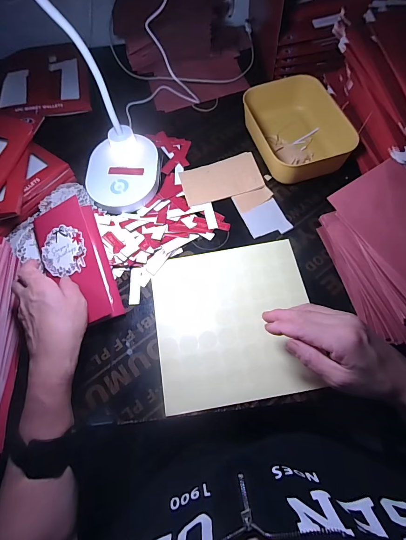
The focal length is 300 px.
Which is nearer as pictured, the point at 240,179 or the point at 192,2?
the point at 240,179

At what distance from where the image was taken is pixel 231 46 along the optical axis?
0.639 meters

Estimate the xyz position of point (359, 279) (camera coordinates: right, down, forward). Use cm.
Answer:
(20.6, 1.2, 40.0)

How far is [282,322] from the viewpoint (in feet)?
1.050

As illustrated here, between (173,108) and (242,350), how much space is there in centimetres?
48.6

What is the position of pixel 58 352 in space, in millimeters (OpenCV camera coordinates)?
(-152, 87, 322)

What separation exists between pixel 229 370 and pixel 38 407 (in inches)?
8.62

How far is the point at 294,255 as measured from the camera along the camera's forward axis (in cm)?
45.3

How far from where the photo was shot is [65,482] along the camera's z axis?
0.320 meters

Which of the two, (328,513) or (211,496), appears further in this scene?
(211,496)

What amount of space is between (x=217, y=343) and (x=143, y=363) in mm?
102

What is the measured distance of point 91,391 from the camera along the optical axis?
390 mm

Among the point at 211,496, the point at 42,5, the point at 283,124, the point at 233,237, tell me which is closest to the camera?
the point at 211,496

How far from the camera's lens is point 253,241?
0.468 metres

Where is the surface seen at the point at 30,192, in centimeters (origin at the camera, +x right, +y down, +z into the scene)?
(-27.8, -12.5, 49.0)

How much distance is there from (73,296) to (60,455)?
16.7 cm

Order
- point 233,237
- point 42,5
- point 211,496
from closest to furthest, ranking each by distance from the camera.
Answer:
point 211,496
point 42,5
point 233,237

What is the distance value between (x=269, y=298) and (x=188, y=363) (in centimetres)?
14.4

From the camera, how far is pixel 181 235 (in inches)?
18.56

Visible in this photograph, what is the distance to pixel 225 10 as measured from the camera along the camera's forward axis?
680 mm

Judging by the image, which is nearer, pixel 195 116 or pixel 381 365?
pixel 381 365

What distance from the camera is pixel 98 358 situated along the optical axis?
406mm

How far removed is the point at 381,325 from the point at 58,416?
1.254ft
